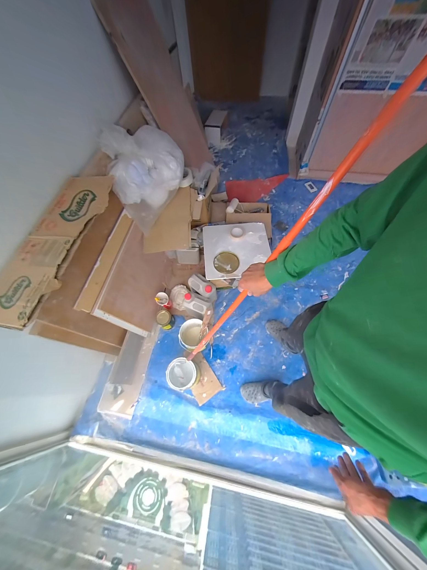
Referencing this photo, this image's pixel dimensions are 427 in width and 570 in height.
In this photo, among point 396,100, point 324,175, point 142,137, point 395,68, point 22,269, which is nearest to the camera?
point 396,100

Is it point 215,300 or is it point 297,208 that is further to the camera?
point 297,208

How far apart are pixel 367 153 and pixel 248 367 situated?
2050mm

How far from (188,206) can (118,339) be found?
37.12 inches

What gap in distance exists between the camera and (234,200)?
5.288 ft

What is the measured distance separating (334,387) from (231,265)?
901 mm

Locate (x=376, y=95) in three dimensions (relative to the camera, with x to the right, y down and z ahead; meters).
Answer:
(1.205, -1.395, 1.468)

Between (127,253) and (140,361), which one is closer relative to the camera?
(127,253)

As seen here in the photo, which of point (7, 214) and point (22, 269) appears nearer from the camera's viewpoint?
point (22, 269)

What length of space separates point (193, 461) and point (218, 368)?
19.16 inches

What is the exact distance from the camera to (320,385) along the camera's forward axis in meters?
0.420

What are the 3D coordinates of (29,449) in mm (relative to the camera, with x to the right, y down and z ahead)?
(-859, 769, 929)

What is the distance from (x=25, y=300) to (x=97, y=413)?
975 mm

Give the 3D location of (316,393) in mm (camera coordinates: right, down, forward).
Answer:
(232, 245, 447)

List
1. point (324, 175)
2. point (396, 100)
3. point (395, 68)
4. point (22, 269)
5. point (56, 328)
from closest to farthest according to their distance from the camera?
point (396, 100) < point (22, 269) < point (56, 328) < point (395, 68) < point (324, 175)

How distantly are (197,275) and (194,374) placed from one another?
2.020 ft

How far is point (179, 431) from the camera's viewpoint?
1.161 meters

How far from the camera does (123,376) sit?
125.2cm

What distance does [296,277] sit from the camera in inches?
18.87

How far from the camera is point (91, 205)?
80.3 centimetres

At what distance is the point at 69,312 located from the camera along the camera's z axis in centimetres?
89.6

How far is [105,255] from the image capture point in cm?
105.7

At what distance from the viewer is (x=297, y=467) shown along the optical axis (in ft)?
3.517
